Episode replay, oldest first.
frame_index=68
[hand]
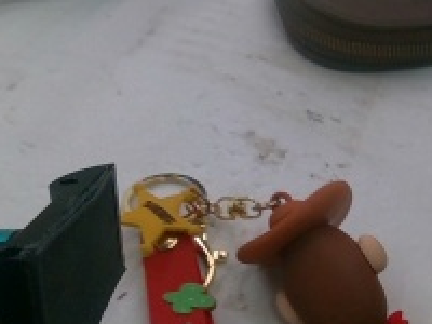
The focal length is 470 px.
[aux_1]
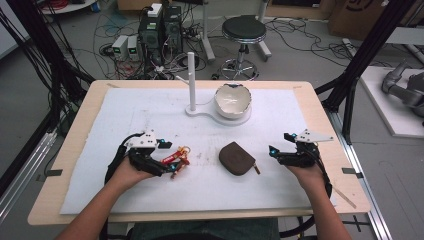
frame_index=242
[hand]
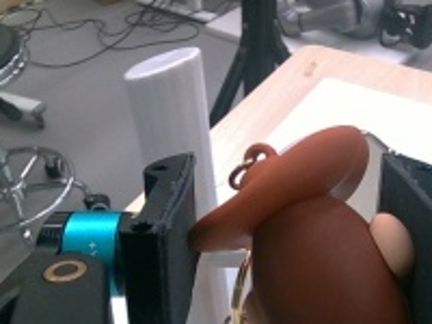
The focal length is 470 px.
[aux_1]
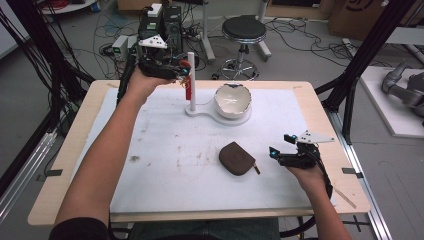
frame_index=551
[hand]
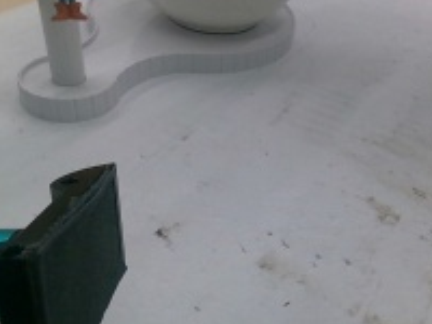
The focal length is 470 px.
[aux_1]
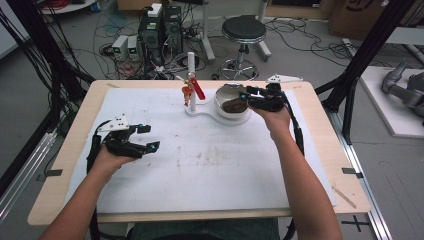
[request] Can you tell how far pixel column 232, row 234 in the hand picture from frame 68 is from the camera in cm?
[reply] Approximately 16.3 cm.
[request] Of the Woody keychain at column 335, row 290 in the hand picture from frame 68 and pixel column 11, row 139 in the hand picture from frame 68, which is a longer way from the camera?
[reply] Looks like pixel column 11, row 139 in the hand picture from frame 68.
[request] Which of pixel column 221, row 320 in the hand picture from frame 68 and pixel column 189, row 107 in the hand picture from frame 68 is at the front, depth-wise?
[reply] Pixel column 221, row 320 in the hand picture from frame 68 is nearer the lens.
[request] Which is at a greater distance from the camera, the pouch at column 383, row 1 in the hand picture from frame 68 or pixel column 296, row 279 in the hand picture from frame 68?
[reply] That's the pouch at column 383, row 1 in the hand picture from frame 68.
